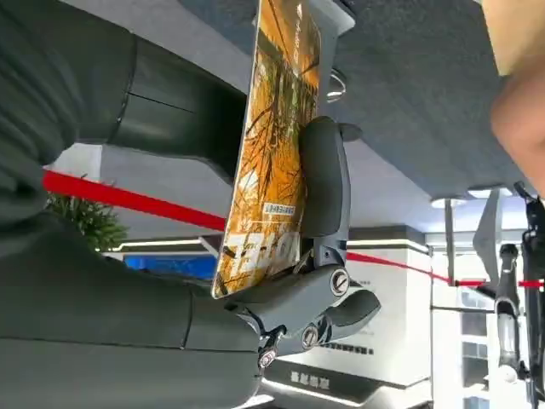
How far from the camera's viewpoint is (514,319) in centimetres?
156.6

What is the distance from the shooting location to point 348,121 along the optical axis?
7.601ft

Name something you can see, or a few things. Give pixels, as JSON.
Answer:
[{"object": "card", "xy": [270, 145]}]

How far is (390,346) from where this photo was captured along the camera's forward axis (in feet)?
16.064

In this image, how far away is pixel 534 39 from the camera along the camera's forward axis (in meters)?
0.418

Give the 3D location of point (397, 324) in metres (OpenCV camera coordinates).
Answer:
(1.713, 1.644, 4.915)

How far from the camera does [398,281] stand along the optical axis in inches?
198.20

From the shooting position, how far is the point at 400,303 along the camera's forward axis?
195.19 inches

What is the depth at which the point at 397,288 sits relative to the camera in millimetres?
5024

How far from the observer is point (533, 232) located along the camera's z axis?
5.213ft
